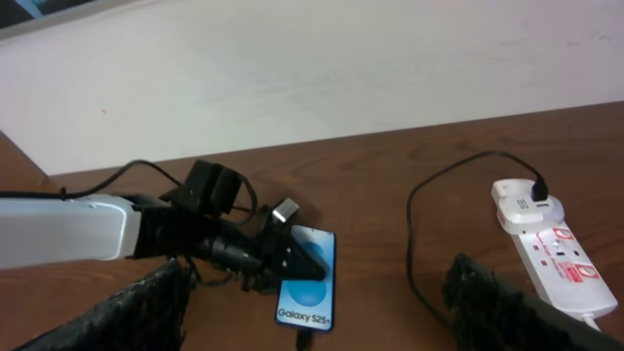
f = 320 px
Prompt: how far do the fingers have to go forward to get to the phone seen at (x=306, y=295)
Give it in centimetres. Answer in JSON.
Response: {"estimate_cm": 25.3}

